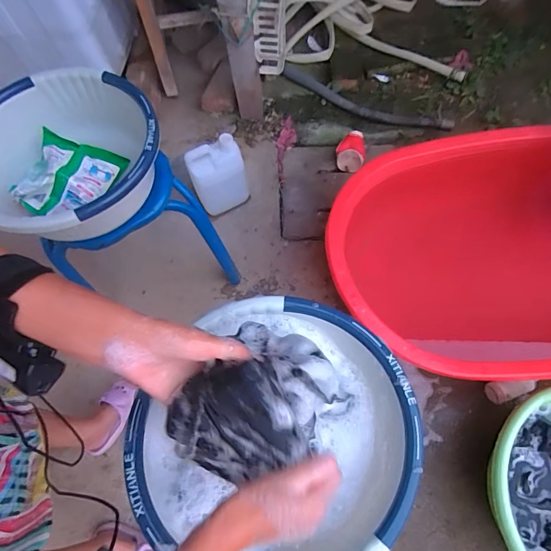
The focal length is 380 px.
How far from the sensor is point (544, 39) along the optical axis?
135.2 cm

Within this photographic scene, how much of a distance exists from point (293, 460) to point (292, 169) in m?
1.179

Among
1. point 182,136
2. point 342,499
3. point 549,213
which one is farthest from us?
point 182,136

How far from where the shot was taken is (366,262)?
3.320 ft

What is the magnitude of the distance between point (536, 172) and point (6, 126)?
1255 millimetres

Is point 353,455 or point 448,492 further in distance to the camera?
point 448,492

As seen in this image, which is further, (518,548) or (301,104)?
(301,104)

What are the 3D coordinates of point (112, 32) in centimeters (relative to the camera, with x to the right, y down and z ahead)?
(-54.7, -81.0, 137.7)

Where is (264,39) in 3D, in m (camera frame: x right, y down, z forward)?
(-0.030, -0.699, 1.204)

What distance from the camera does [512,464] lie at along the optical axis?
0.761 metres

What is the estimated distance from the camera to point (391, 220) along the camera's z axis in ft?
3.442

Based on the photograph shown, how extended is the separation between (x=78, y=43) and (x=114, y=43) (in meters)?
0.245

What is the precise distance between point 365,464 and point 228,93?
4.330 feet

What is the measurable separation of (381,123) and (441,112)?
0.201 m

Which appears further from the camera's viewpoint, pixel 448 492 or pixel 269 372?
pixel 448 492

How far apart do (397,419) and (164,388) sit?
32.1cm

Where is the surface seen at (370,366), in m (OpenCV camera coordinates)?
(0.136, 0.132, 0.523)

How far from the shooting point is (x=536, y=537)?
69.5cm

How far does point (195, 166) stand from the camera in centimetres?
109.8

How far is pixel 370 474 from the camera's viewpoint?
0.475 m

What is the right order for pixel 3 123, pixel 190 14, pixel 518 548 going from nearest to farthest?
1. pixel 518 548
2. pixel 3 123
3. pixel 190 14

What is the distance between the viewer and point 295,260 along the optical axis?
1.185 meters

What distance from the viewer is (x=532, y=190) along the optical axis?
1046 mm
